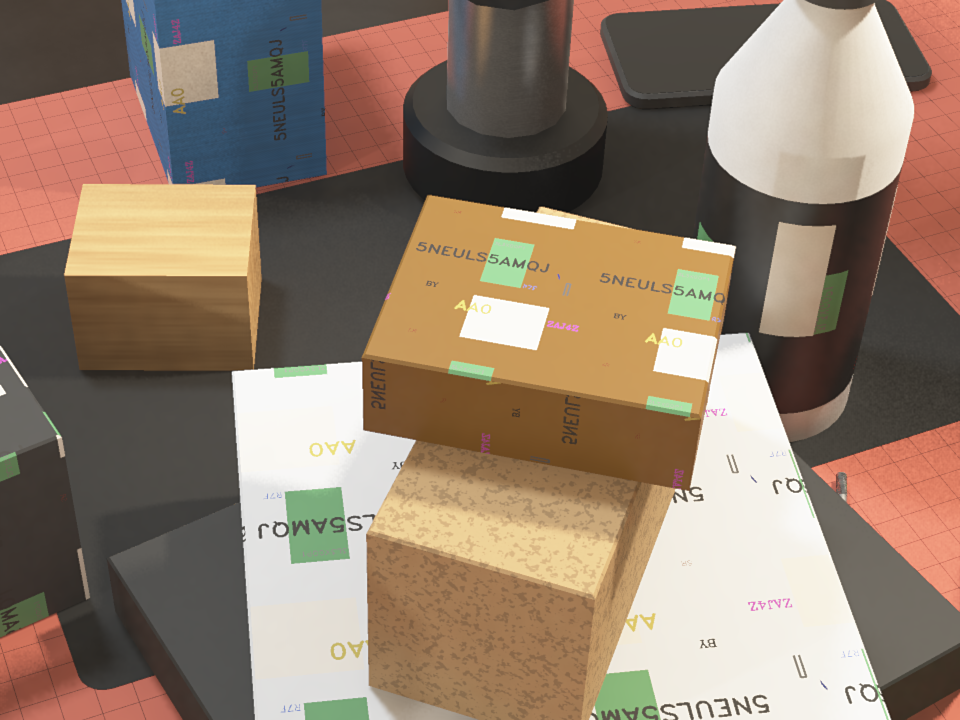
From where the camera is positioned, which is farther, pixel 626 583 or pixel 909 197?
pixel 909 197

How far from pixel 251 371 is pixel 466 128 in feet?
0.601

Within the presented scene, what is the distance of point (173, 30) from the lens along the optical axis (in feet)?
2.318

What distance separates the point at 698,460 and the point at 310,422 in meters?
0.124

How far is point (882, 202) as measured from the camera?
60.8cm

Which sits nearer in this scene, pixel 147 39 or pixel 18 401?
pixel 18 401

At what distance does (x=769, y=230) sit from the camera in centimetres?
60.7

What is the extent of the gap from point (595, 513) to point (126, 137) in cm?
38.8

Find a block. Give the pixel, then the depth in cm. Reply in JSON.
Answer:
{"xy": [165, 277], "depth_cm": 65.8}

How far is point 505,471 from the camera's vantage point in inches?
19.23

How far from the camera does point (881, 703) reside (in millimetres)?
518

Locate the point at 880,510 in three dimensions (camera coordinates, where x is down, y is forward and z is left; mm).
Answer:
(53, 649, -140)

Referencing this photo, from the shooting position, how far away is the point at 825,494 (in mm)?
615

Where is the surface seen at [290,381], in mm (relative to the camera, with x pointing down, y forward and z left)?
(7, 605, 62)

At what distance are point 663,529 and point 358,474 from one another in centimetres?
9.6

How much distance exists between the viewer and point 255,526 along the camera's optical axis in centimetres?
55.8

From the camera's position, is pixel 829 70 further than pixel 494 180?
No

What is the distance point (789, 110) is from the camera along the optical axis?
0.582 metres
